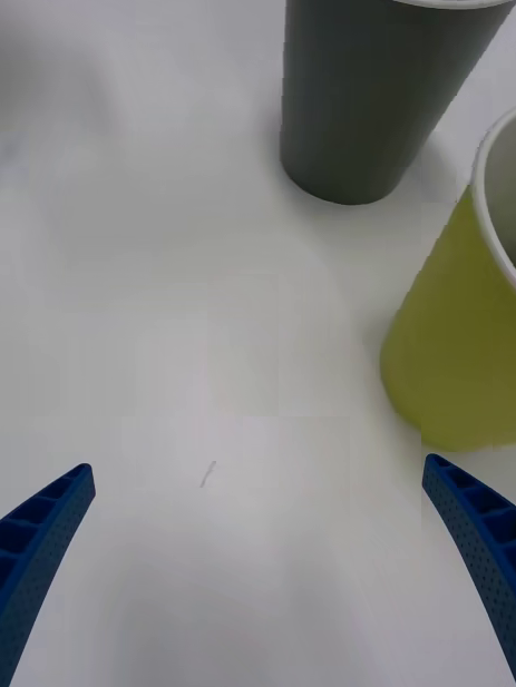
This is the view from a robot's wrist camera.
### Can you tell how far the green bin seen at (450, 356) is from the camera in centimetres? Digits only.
29.5

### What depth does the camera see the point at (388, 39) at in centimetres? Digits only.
32.3

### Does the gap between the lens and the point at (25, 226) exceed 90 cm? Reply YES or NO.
NO

